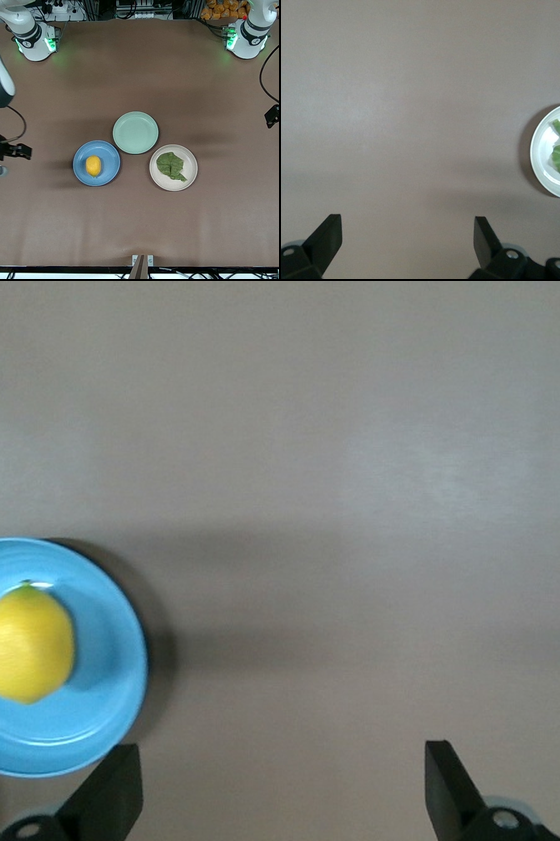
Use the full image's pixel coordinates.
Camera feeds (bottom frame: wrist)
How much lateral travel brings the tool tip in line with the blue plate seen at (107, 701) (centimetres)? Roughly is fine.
16 cm to the left

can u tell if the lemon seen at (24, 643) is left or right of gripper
left

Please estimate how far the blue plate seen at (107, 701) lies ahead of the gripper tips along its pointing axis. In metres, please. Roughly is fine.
approximately 0.23 m

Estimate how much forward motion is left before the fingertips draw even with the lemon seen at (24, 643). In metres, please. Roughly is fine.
approximately 0.18 m

